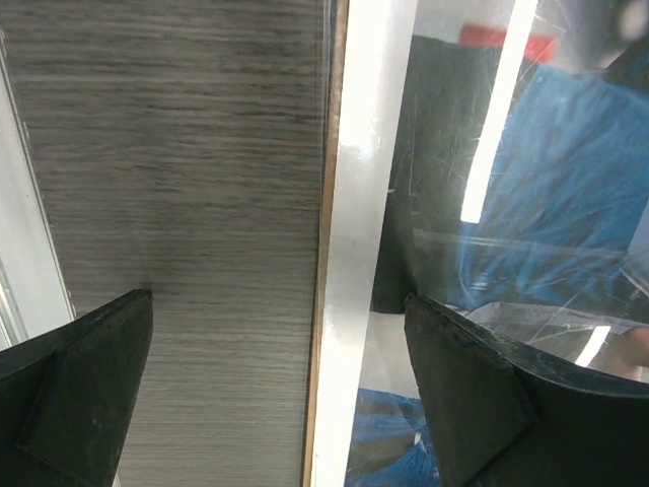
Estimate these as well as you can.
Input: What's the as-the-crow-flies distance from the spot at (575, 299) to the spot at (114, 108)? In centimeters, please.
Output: 16.0
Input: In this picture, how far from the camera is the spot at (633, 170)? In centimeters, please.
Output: 13.3
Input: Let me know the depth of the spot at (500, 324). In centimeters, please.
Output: 16.2
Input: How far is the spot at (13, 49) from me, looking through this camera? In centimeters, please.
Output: 10.2
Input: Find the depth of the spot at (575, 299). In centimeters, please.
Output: 15.8
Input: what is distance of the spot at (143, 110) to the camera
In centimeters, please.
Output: 11.4
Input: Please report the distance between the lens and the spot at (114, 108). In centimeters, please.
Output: 11.3
